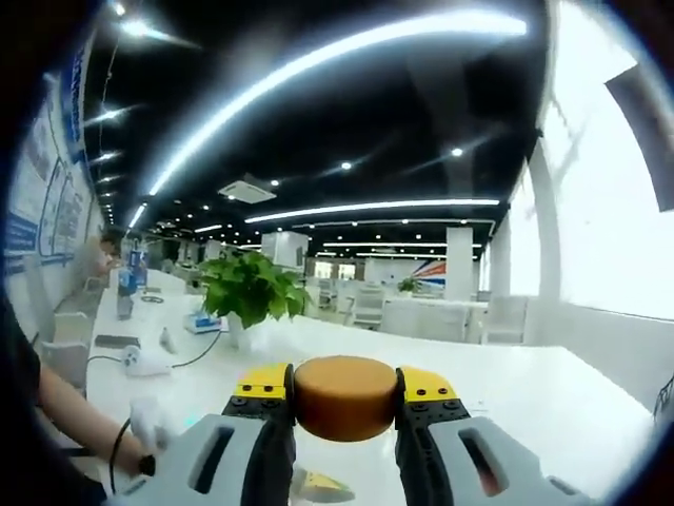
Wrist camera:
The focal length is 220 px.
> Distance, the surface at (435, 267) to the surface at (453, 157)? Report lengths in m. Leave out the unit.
2.66
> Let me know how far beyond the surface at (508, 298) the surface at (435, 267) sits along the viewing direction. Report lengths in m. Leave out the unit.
3.07
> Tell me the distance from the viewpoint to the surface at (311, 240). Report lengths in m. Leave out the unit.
5.31
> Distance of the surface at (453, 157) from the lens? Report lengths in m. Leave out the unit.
2.65
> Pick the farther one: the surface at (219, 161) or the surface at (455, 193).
surface at (455, 193)
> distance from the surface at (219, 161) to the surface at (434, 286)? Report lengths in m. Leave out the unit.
4.87
